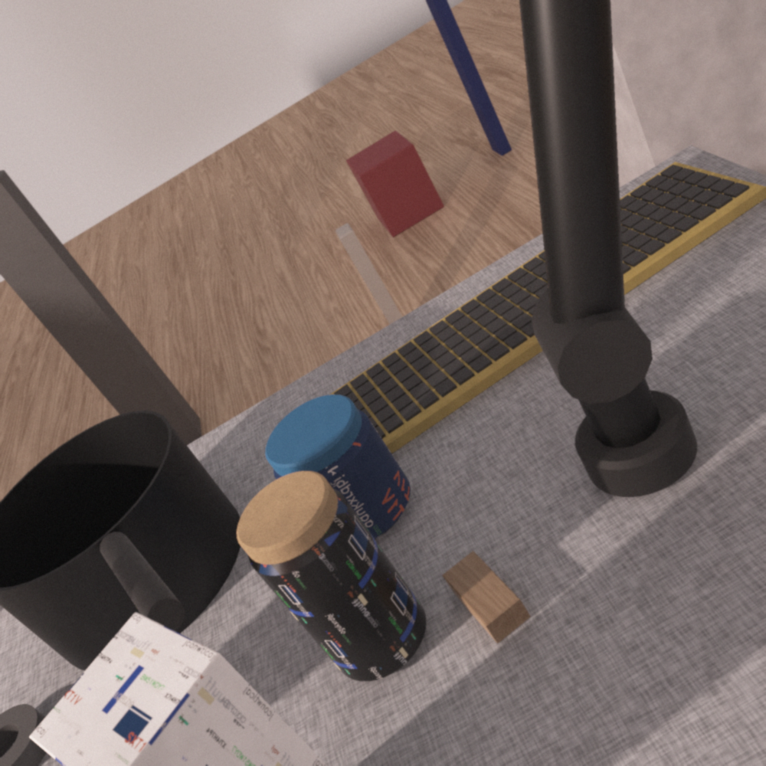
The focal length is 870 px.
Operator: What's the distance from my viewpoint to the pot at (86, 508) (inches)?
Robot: Estimated at 33.1in.
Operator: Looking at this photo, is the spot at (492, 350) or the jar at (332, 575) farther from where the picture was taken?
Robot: It would be the spot at (492, 350).
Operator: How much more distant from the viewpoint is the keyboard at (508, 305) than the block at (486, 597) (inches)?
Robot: by 10.4in
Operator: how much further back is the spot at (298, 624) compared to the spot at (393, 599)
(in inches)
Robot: by 3.9in
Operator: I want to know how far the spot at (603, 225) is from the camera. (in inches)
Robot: The spot at (603, 225) sits about 19.4in away.
